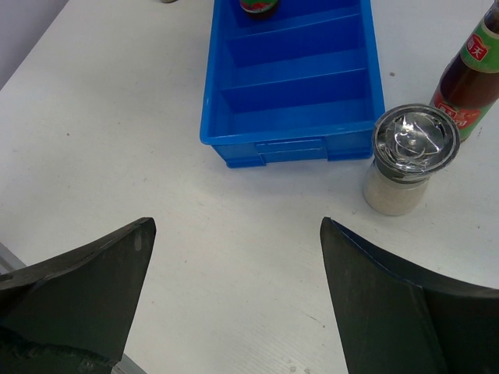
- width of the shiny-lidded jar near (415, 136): 5.4 centimetres
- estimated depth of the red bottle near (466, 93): 26.9 centimetres
